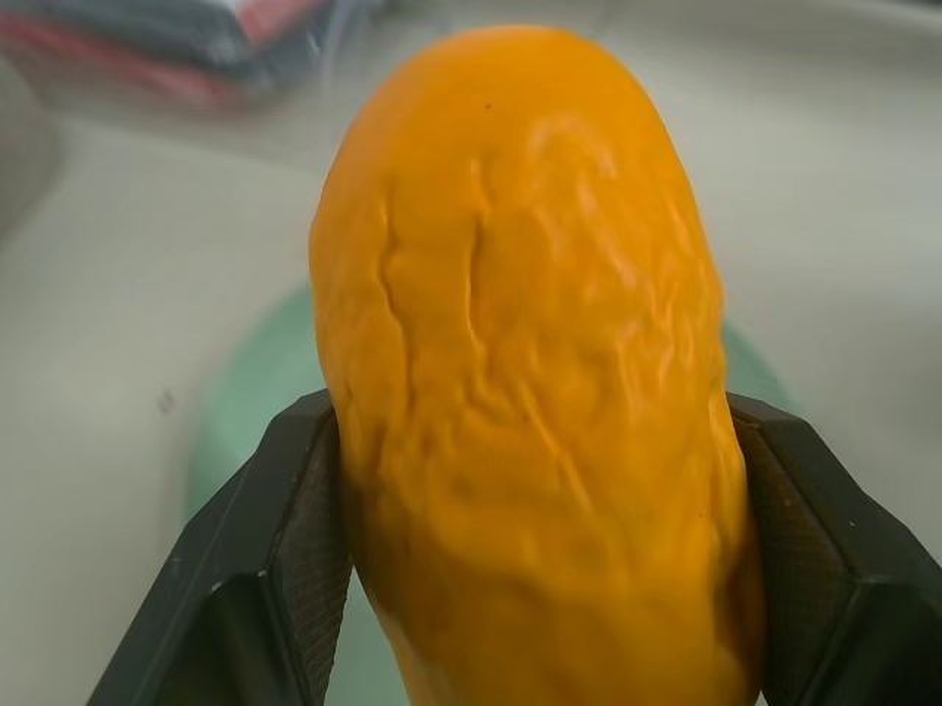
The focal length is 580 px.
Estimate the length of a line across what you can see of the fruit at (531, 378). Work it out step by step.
Actual size ≈ 4.9 cm
Endpoints: (335, 404), (723, 353)
Size in the image = sqrt((723 - 335)^2 + (404 - 353)^2) = 391 px
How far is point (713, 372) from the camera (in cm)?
7.1
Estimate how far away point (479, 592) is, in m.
0.062
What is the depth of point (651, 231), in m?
0.067
